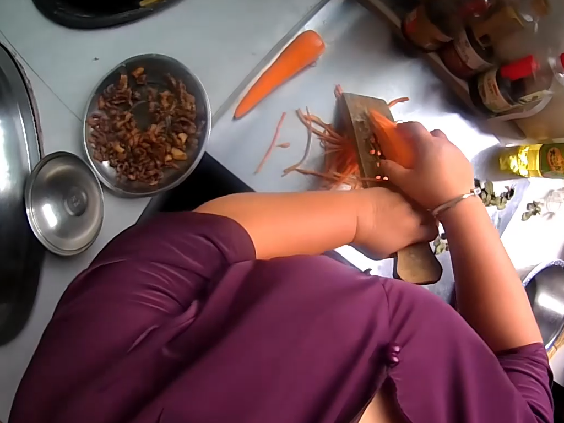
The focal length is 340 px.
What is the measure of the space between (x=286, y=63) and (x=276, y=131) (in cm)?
11.2

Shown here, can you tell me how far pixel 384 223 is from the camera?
367 millimetres

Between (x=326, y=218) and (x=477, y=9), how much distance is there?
0.398 metres

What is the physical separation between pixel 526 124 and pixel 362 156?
0.415 meters

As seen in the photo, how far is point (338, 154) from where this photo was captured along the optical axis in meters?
0.552

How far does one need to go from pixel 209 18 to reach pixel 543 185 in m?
0.797

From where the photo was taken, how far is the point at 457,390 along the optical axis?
19.9 cm

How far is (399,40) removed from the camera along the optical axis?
0.560 meters

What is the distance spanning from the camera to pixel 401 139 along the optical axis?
40.5 cm

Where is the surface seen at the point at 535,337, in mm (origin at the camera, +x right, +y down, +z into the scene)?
(283, 155, 291)

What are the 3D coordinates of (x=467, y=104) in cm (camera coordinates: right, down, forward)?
(36.4, -21.1, 57.7)

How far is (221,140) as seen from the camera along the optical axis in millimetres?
528

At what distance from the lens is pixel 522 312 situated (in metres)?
0.295

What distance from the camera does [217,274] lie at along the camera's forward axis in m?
0.248

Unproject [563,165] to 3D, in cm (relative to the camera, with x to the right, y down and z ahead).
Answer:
(52.9, -8.1, 47.6)

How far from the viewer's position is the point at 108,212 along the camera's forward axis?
0.469 metres

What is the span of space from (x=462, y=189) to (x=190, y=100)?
15.37 inches
